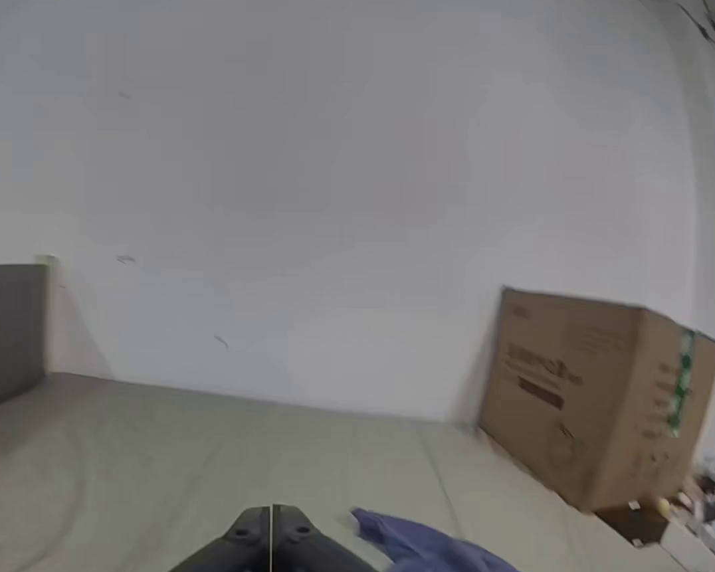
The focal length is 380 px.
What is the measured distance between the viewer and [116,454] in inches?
23.19

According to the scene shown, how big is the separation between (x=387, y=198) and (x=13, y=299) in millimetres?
1154

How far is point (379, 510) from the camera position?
0.63 m

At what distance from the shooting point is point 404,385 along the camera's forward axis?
1259 mm

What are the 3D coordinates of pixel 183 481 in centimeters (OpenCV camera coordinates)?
(-30.8, 35.5, 56.9)

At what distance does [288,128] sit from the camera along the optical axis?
3.754 feet

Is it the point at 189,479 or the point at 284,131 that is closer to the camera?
the point at 189,479

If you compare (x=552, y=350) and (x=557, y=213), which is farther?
(x=557, y=213)

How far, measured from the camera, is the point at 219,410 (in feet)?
3.17

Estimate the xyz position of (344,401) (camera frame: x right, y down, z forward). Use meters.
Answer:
(-0.036, 0.378, 1.209)

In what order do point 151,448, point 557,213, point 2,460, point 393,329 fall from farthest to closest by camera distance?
point 557,213 > point 393,329 > point 151,448 > point 2,460

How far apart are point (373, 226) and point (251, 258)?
1.303 feet

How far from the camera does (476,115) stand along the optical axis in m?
1.30

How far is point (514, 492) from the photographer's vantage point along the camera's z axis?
0.79m

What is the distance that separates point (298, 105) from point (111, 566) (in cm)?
127.0

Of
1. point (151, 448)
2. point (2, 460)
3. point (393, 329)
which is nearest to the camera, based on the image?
point (2, 460)

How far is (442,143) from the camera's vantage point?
4.168 ft

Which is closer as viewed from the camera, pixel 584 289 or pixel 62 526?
pixel 62 526

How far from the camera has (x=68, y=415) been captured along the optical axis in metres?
0.69

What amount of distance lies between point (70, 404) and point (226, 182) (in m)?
0.80

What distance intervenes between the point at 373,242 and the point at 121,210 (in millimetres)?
807

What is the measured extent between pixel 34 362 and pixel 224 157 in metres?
0.87

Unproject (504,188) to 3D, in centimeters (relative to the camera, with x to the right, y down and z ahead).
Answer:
(54.3, -36.5, 133.0)
